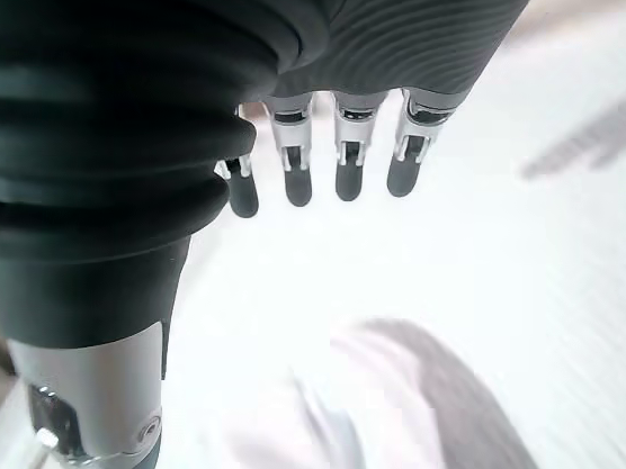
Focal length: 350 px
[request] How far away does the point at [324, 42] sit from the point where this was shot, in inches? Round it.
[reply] 3in.
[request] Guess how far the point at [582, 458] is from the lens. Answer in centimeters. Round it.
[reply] Maybe 17cm.
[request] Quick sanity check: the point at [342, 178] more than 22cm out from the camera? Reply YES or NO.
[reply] NO
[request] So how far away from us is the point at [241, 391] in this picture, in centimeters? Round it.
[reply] About 34cm from the camera.
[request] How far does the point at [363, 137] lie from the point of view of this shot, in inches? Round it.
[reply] It's roughly 6in from the lens.
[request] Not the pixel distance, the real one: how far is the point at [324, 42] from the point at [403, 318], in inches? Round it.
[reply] The distance is about 9in.
